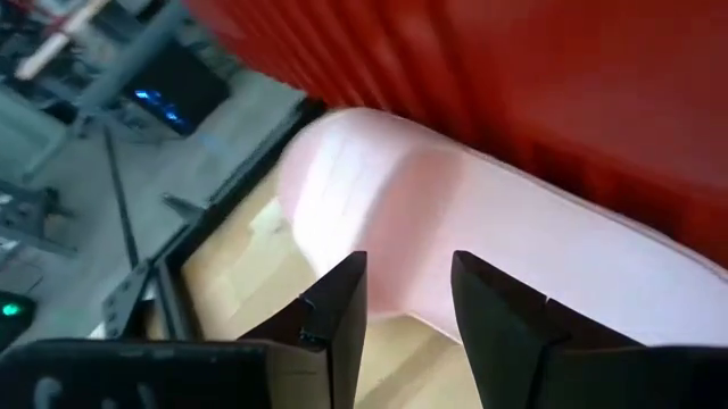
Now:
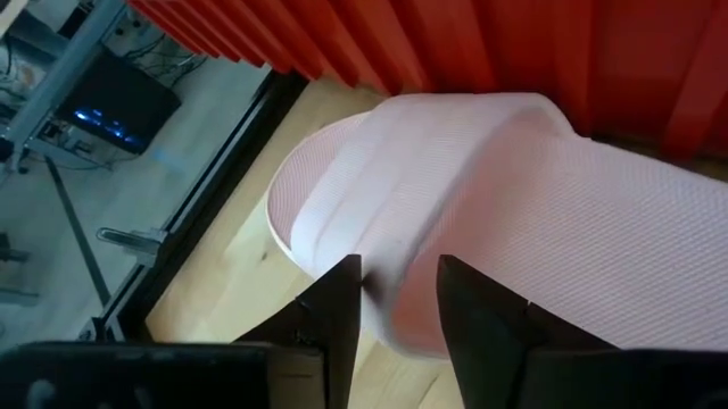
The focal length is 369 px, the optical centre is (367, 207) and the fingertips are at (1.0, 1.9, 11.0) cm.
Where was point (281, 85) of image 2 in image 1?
[309, 109]
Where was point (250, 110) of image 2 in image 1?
[286, 120]
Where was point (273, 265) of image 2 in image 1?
[281, 238]
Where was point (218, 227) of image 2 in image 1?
[247, 204]
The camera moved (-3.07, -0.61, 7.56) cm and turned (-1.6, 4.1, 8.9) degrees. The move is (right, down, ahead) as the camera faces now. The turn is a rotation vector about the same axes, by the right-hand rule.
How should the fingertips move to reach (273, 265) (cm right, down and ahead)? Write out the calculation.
Same point in image 1: (281, 238)
Lens distortion: small
With the camera's turn undone = (281, 238) rotated by (1.6, -4.1, -8.9) degrees = (258, 243)
Parallax in y = 243 - 265 = -22 px
Pixels from centre = 243 - 207 = 36 px
Depth = (focal length · move down - pixels from centre · move ahead) / parallax = (369 · (-0.61) - 36 · 7.56) / (-22) = (-225.09 - 272.16) / (-22) = -497.25 / (-22) = 22.6 cm
Right of the camera = (x - centre x) · depth / focal length = (273 - 367) · 22.6 / 369 = -5.8 cm
Down from the camera = (y - centre y) · depth / focal length = (265 - 207) · 22.6 / 369 = 3.6 cm
From the fingertips = (right, down, depth) - fingertips = (-5.8, 3.6, 22.6) - (1.0, 1.9, 11.0) = (-6.8, 1.7, 11.6) cm
Would closing now pinch that exact spot? no
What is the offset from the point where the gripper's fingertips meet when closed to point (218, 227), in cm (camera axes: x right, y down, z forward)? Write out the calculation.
Same point in image 1: (247, 204)
Lens distortion: small, but the parallax is too slight for a reliable depth
Depth ≈ 25.7 cm
Right of the camera = (x - centre x) · depth / focal length = (218 - 367) · 25.7 / 369 = -10.4 cm
Down from the camera = (y - centre y) · depth / focal length = (227 - 207) · 25.7 / 369 = 1.4 cm
From the fingertips = (right, down, depth) - fingertips = (-10.4, 1.4, 25.7) - (1.0, 1.9, 11.0) = (-11.4, -0.5, 14.7) cm
Would closing now pinch that exact spot? no
